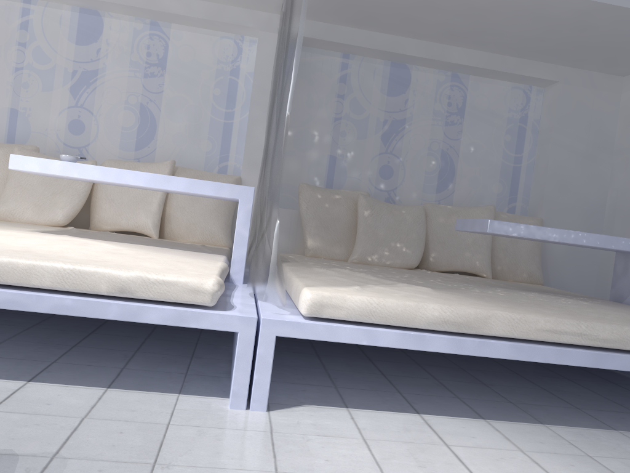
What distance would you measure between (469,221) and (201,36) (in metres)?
2.29

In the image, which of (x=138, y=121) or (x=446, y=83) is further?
(x=446, y=83)

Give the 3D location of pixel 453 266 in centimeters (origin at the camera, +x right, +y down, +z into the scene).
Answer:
(95, 20, 372)

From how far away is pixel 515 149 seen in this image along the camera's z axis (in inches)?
164

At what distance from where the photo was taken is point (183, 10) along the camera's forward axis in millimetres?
3618

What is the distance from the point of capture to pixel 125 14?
3745 mm

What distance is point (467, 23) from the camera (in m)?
3.44

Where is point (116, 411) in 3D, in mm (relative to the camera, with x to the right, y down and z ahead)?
(-576, 508, 1584)

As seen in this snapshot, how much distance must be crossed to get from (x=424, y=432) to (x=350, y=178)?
250 cm

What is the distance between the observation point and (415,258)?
357cm

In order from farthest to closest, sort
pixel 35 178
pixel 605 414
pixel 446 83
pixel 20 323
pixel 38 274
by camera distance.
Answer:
pixel 446 83 → pixel 35 178 → pixel 20 323 → pixel 605 414 → pixel 38 274

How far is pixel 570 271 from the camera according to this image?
4050mm

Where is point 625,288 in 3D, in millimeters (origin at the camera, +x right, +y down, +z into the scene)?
(1761, 295, 3096)

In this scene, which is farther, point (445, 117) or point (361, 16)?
point (445, 117)

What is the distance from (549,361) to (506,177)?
101 inches

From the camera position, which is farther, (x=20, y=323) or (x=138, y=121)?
(x=138, y=121)

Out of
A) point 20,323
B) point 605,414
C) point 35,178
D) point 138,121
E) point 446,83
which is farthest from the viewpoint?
point 446,83

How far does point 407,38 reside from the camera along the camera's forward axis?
3826 millimetres

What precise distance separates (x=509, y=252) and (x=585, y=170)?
913mm

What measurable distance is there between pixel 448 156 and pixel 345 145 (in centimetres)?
79

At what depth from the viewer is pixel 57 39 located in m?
3.71

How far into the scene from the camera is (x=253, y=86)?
369 centimetres

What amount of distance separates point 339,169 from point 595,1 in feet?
6.11
